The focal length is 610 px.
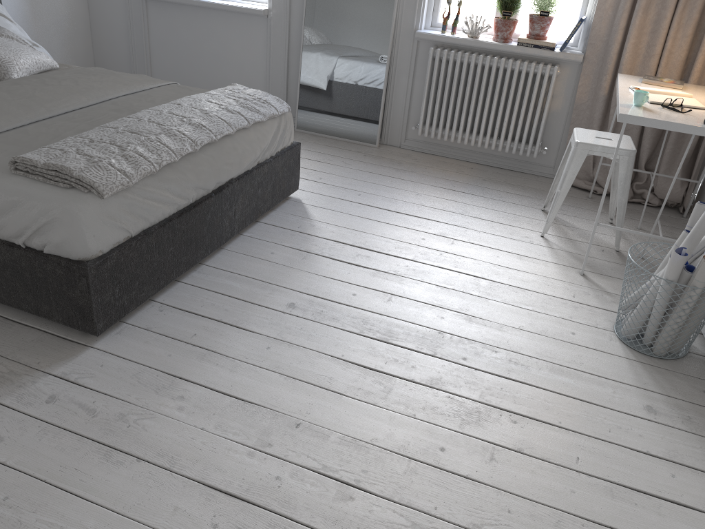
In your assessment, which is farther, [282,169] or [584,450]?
[282,169]

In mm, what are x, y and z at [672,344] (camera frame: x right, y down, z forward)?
(1241, 319, 2363)

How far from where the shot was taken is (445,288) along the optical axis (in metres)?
2.73

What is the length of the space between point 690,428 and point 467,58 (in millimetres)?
2717

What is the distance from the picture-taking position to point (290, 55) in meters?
4.54

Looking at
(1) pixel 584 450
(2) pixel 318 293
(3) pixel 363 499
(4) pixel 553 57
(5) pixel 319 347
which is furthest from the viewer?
(4) pixel 553 57

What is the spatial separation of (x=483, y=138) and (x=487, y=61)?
1.69 feet

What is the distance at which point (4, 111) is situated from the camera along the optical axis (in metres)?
2.51

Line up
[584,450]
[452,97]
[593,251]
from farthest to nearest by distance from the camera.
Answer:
[452,97] > [593,251] > [584,450]

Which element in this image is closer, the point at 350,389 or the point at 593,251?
the point at 350,389

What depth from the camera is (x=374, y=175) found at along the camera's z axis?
3.94 meters

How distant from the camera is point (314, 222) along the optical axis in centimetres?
323

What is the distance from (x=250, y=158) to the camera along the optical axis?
2816 mm

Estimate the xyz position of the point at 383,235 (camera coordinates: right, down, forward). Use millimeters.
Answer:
(162, -137, 3159)

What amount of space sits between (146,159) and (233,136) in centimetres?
58

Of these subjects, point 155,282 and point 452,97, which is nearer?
point 155,282

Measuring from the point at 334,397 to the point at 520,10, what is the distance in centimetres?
307

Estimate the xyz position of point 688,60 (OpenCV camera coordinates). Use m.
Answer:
(1.97, -1.18, 3.58)

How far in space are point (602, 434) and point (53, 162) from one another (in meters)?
2.03

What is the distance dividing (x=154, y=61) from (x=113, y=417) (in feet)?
12.7

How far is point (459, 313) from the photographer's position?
2571 millimetres

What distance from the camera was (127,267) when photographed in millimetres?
2212

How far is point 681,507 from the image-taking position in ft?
5.76
